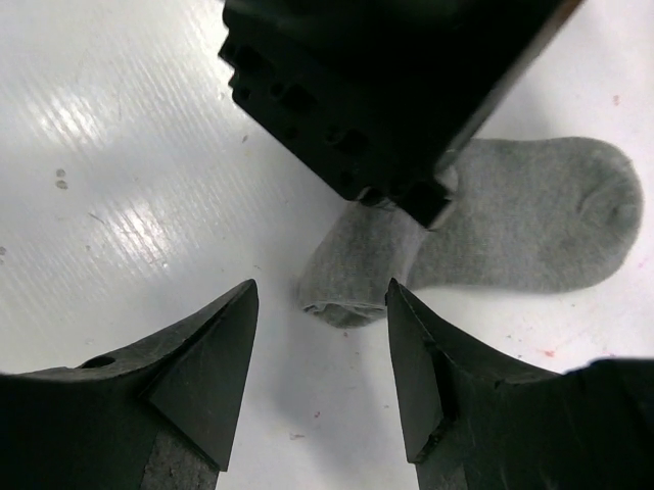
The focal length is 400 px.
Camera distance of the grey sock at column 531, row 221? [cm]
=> about 21.5 centimeters
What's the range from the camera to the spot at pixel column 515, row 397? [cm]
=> about 4.5 centimeters
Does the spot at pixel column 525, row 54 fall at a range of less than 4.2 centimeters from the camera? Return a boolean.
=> false
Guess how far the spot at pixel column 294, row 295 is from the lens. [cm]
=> about 19.8 centimeters
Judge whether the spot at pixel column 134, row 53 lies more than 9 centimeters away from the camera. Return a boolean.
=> true
